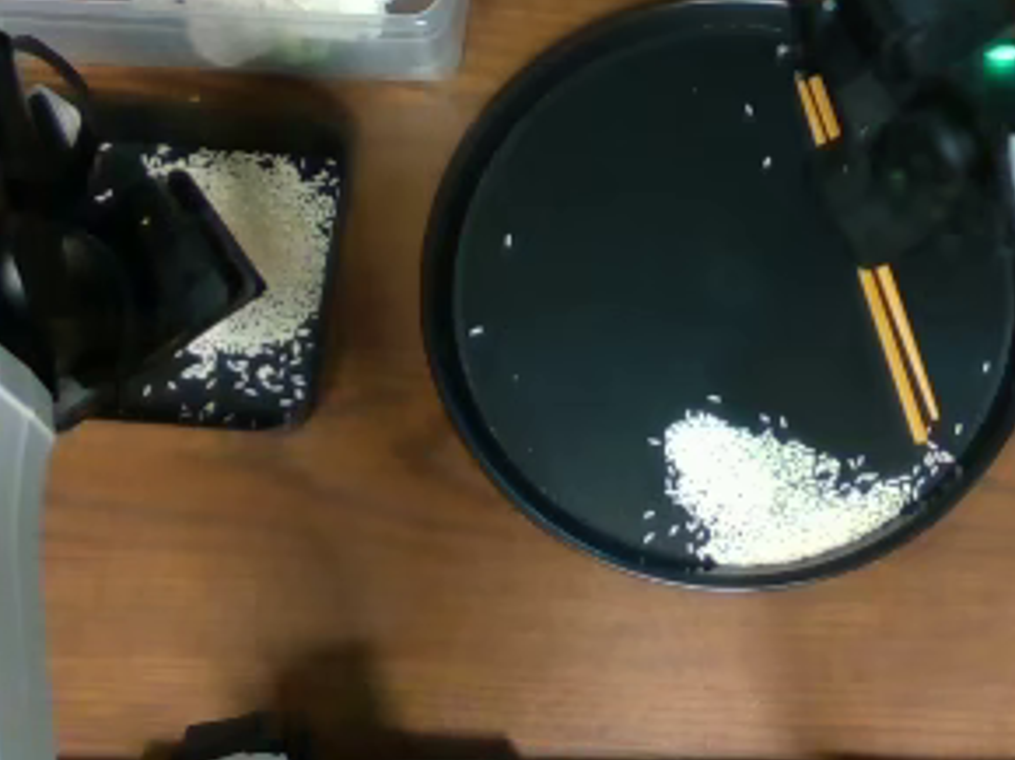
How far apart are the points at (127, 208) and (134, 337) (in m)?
0.055
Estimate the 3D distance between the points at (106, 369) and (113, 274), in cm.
5.7
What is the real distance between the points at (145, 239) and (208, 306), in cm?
3.9
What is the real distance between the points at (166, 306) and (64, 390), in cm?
5.5
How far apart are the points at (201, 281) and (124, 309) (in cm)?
3.9
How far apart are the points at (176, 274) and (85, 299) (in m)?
0.069
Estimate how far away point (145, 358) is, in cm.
67.4
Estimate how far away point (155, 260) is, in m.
0.670
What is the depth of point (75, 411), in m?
0.696
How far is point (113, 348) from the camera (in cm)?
64.4
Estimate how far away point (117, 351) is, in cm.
65.0
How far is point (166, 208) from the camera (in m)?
0.671
